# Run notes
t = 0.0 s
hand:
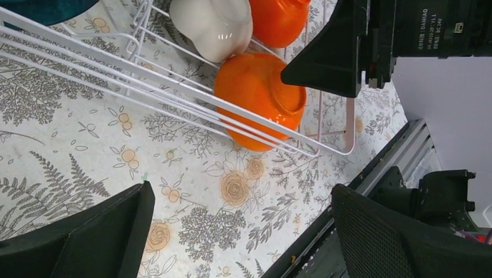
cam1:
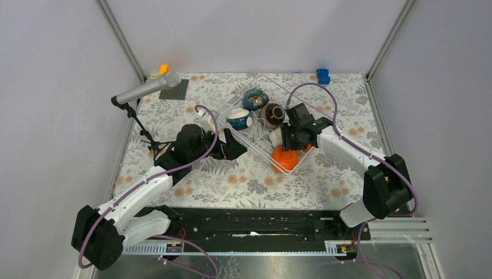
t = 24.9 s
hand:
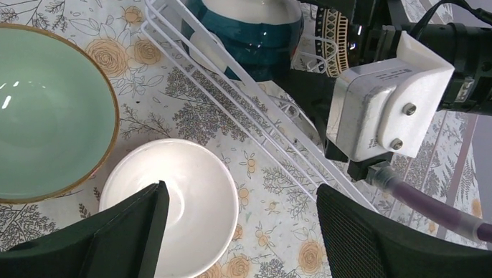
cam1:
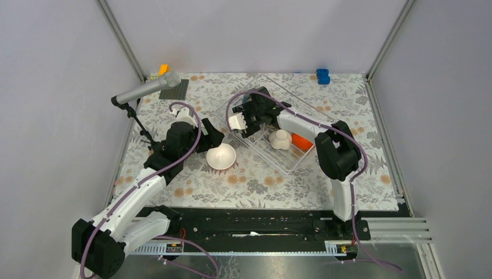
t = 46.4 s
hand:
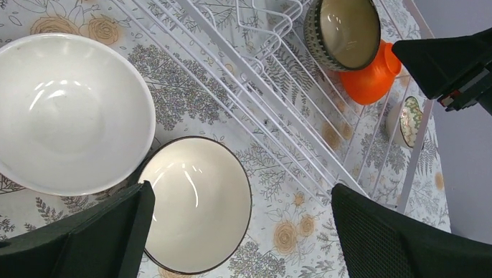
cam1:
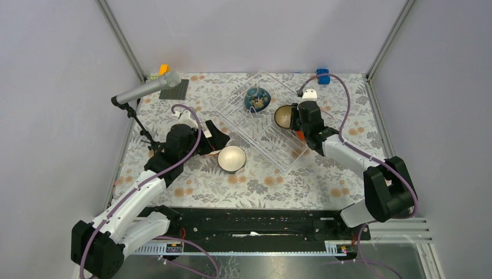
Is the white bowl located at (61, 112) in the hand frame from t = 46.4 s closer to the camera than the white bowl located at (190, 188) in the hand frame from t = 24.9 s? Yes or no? Yes.
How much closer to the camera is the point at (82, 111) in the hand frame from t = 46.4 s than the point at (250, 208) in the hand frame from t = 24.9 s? 9cm.
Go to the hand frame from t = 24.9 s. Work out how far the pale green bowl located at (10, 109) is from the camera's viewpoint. Approx. 23cm.
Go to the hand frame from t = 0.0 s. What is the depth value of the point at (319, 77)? Approx. 28cm.
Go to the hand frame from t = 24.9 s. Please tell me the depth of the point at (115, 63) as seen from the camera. Approx. 30cm.
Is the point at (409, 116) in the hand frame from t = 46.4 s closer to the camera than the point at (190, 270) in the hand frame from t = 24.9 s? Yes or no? No.
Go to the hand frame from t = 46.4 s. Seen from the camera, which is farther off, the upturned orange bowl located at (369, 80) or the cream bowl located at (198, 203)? The upturned orange bowl.
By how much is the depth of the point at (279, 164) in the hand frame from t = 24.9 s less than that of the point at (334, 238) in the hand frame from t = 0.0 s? 7cm.
